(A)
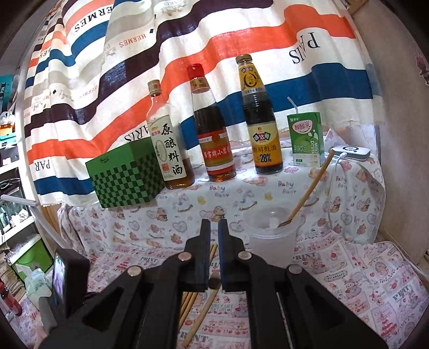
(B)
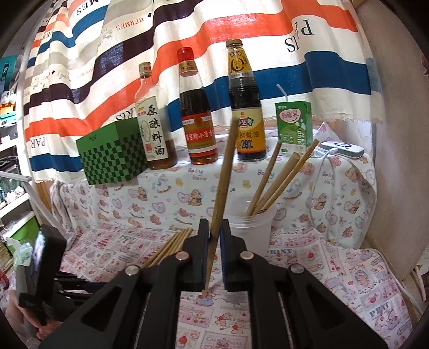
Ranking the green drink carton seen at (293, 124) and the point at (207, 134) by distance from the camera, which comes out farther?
the point at (207, 134)
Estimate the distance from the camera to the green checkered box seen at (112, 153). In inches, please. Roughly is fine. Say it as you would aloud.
twelve inches
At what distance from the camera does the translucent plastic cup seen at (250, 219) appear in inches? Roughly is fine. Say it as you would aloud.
eight inches
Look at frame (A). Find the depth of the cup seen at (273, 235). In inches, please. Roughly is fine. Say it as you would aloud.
eight inches
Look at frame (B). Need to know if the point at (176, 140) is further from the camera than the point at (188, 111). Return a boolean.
true
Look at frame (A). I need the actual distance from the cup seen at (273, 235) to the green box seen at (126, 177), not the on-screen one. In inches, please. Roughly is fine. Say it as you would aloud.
twelve inches
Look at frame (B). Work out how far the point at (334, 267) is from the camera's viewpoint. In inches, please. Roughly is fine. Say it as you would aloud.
seven inches
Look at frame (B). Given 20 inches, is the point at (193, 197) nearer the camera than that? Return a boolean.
true
